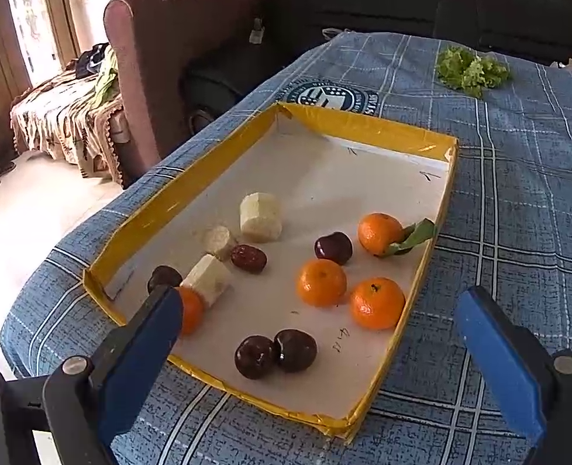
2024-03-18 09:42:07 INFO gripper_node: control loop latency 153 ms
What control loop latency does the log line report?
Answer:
153 ms
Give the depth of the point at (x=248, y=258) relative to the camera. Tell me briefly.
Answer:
The depth is 28.9 centimeters.
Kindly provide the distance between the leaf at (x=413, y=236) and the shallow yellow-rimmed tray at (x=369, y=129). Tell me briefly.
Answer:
I'd say 18.5 centimeters.
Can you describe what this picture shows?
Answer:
A two-fingered gripper is held over a shallow box with yellow edges containing small oranges, dark round fruits and pale chunks, with some leafy greens lying further back.
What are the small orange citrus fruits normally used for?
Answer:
Eating as a snack
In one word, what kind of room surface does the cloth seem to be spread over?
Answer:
Table
